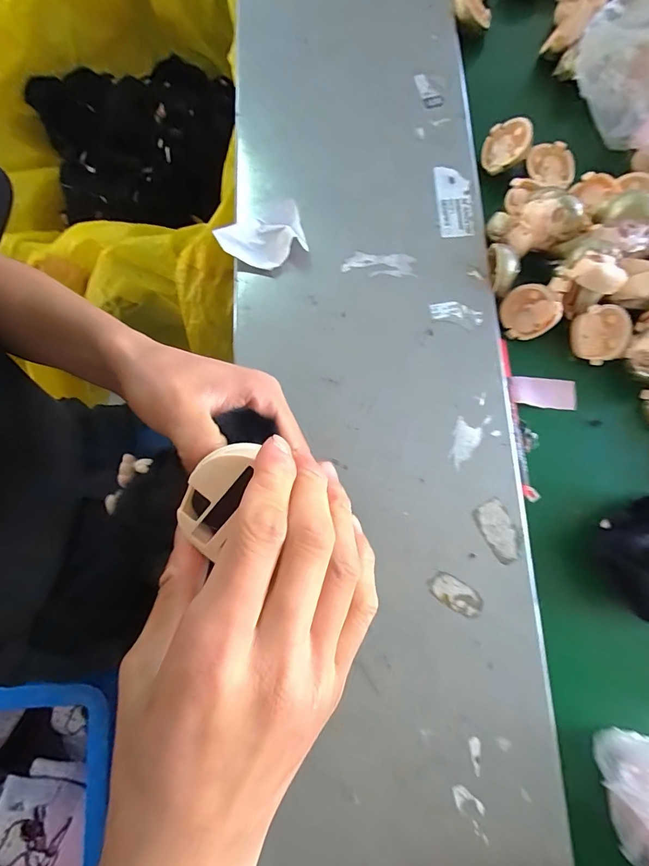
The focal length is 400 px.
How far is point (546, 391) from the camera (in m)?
0.369
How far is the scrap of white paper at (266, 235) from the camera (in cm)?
38.2
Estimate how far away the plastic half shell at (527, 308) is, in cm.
37.2
